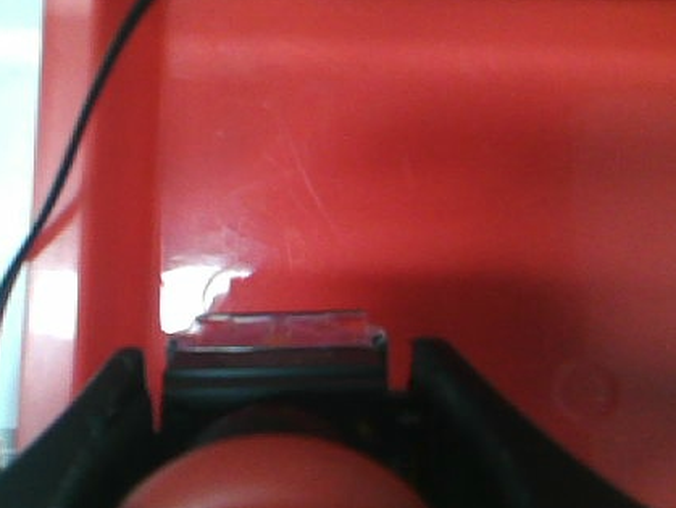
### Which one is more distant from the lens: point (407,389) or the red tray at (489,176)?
The red tray at (489,176)

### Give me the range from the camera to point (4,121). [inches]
7.7 in

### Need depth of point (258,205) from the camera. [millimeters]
193 mm

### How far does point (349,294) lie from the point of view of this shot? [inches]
7.6 in

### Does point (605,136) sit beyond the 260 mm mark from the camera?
Nope

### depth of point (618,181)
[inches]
7.8 in

